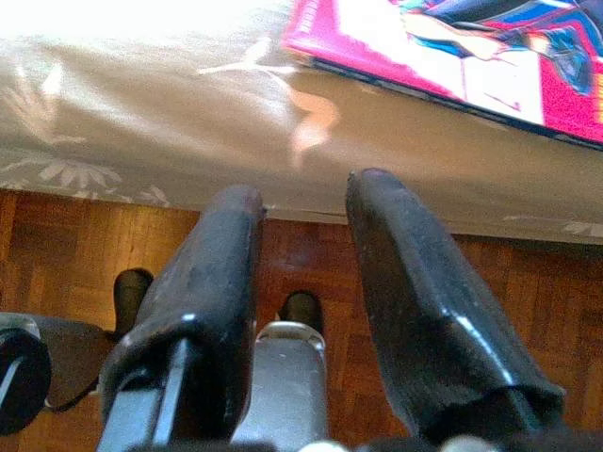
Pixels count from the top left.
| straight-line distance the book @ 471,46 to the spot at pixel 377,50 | 5.9 centimetres |
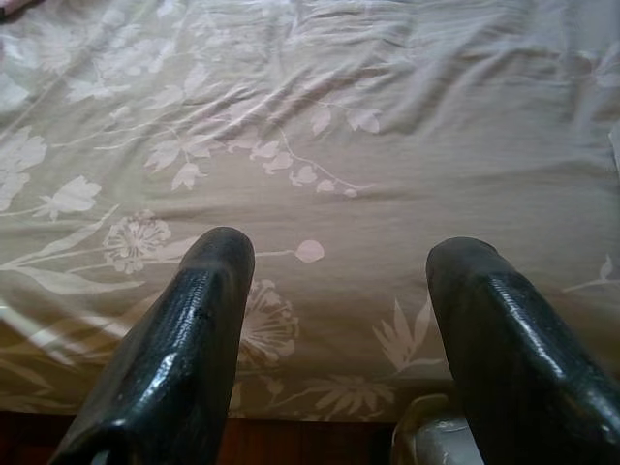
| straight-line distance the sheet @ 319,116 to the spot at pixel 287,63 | 9.0 centimetres |
